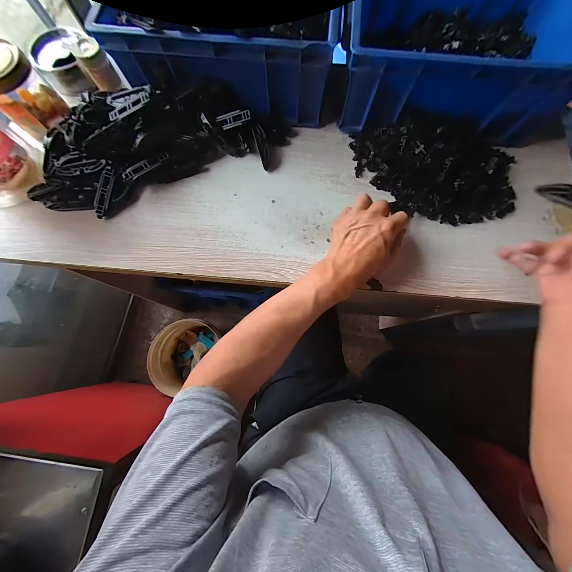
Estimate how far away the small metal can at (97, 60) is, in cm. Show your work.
Endpoints: (77, 39), (116, 91)
Real size ≈ 11.4 cm
Size in pixels = sqrt((116 - 77)^2 + (91 - 39)^2) = 65 px
Focal length ≈ 240 px
Depth = focal length * real size / size in pixels = 240 * 11.4 / 65 = 42.1 cm
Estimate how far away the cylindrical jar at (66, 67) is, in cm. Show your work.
Endpoints: (57, 26), (78, 98)
Real size ≈ 13.7 cm
Size in pixels = sqrt((78 - 57)^2 + (98 - 26)^2) = 75 px
Depth = focal length * real size / size in pixels = 240 * 13.7 / 75 = 43.8 cm
